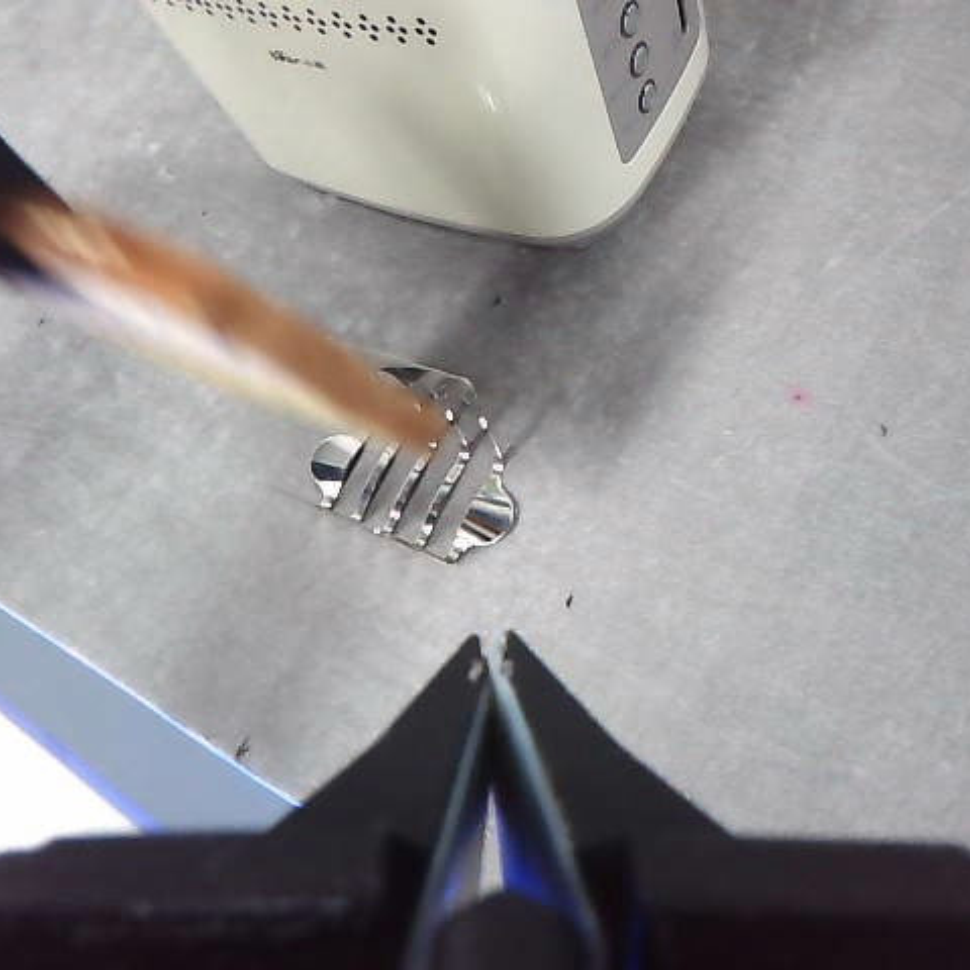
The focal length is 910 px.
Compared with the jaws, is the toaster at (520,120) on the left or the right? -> Right
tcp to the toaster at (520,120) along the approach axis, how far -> 292 mm
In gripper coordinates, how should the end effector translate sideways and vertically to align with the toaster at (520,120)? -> Right by 11 mm; up by 75 mm
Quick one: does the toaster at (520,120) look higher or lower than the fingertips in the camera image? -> Higher
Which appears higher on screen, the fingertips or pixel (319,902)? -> The fingertips
